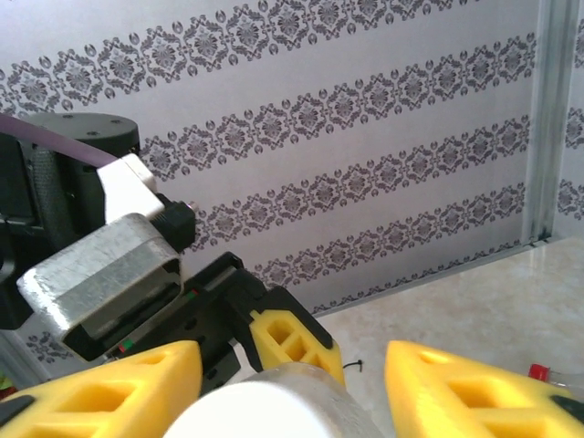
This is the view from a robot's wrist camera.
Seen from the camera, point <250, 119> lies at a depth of 55 centimetres.
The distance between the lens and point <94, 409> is 7 centimetres.
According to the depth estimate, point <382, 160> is 62 centimetres from the camera.
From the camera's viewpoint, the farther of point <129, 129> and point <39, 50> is point <39, 50>.
